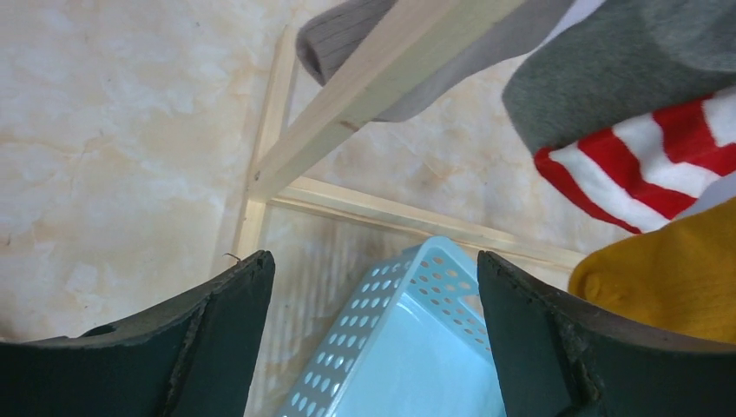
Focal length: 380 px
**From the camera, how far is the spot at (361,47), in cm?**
approx. 12.9 centimeters

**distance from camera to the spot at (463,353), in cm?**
approx. 34.5 centimeters

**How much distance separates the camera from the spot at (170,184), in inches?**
approx. 9.9 inches

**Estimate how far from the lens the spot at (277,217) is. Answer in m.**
approx. 0.284 meters

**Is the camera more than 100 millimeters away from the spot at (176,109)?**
yes

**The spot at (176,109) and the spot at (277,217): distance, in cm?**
approx. 10.3 centimeters

